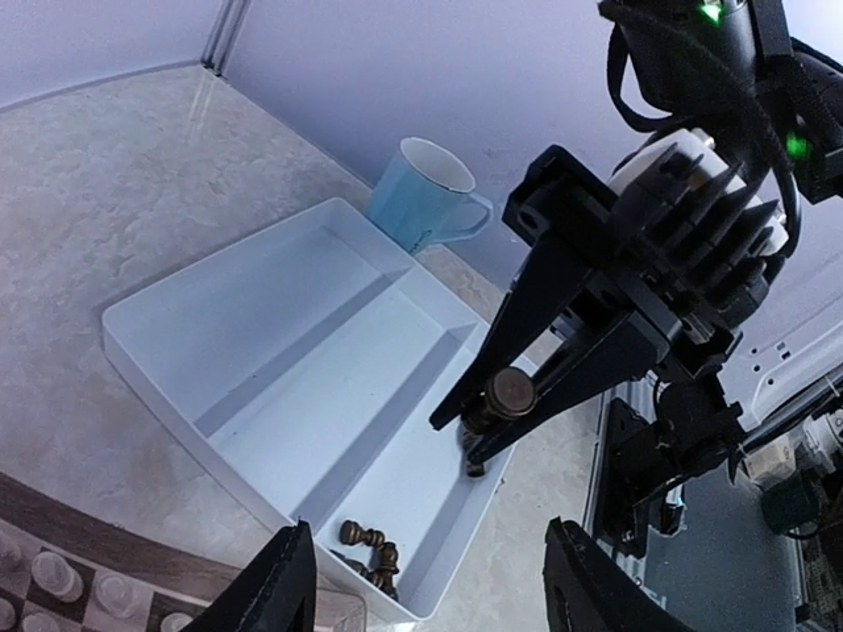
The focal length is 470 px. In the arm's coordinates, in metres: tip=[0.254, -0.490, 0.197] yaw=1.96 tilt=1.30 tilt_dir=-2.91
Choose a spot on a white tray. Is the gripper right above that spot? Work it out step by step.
White tray: at (297, 356)
Spot straight below the gripper: (259, 623)
Gap right in the image ≈ -0.006 m (measured in the arm's xy plane; from this camera angle, the point appears right of the landing spot)
Gap up in the image ≈ 0.193 m
Image right, in the arm's axes = (cos(yaw), sin(yaw)) = (cos(1.96), sin(1.96)) = (-0.379, 0.925)
Image up, in the arm's axes = (-sin(yaw), cos(yaw)) = (-0.925, -0.379)
Move = gap right * image right + gap up * image up = -0.006 * (-0.379, 0.925) + 0.193 * (-0.925, -0.379) = (-0.176, -0.079) m
Target = tip + move = (0.254, -0.490) + (-0.176, -0.079) = (0.078, -0.569) m
Distance to move = sqrt((-0.176)^2 + (-0.079)^2) = 0.193 m
Lined up (within 0.02 m)? 0.193 >= 0.02, so no
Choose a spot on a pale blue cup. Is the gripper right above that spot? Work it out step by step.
Pale blue cup: at (423, 191)
Spot straight below the gripper: (259, 623)
Gap right in the image ≈ 0.050 m
Gap up in the image ≈ 0.333 m
Image right, in the arm's axes = (cos(yaw), sin(yaw)) = (cos(1.96), sin(1.96)) = (-0.379, 0.925)
Image up, in the arm's axes = (-sin(yaw), cos(yaw)) = (-0.925, -0.379)
Move = gap right * image right + gap up * image up = 0.050 * (-0.379, 0.925) + 0.333 * (-0.925, -0.379) = (-0.327, -0.080) m
Target = tip + move = (0.254, -0.490) + (-0.327, -0.080) = (-0.073, -0.570) m
Distance to move = sqrt((-0.327)^2 + (-0.080)^2) = 0.337 m
Lined up (within 0.02 m)? 0.337 >= 0.02, so no
